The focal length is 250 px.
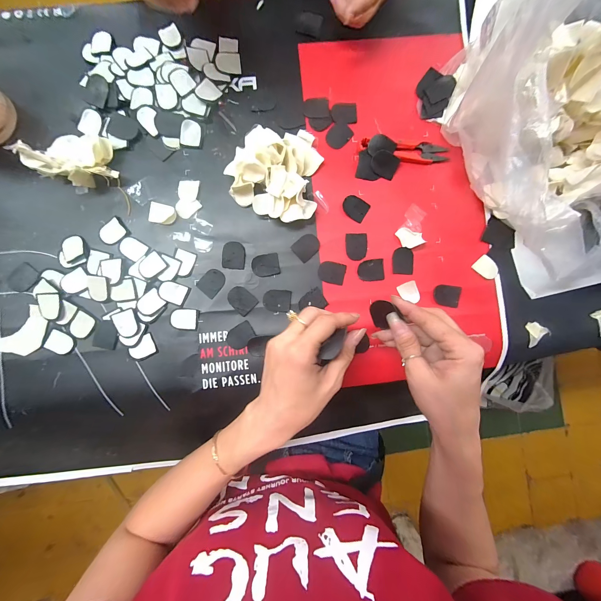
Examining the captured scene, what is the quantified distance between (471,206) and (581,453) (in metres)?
1.541

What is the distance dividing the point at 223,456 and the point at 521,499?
1498 mm

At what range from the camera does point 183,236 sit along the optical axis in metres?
0.315

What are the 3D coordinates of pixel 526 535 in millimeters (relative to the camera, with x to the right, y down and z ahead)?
(953, 990, 1067)

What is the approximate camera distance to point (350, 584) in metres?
0.181

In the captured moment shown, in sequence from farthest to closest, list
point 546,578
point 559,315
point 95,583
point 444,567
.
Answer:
point 546,578 → point 559,315 → point 444,567 → point 95,583

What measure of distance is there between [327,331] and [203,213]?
22.4 cm

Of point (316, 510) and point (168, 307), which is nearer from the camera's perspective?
point (316, 510)

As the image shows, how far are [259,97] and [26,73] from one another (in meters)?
0.285

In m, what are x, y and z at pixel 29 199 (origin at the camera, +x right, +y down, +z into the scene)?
(-0.332, -0.123, 0.310)

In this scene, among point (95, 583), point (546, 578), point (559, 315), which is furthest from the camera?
point (546, 578)

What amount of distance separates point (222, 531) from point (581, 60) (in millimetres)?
562

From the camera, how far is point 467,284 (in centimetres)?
32.6

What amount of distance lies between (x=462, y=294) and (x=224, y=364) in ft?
1.031

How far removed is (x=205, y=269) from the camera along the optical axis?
12.59 inches

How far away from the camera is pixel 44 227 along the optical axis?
313 mm

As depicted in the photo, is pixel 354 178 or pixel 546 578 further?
pixel 546 578

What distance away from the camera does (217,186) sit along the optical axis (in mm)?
319

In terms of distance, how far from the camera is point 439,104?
1.077 feet

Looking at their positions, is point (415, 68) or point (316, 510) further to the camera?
point (415, 68)

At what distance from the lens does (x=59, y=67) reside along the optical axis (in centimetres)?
30.9

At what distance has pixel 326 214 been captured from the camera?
32.4 centimetres

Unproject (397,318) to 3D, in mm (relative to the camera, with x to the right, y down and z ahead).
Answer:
(96, 18, 251)
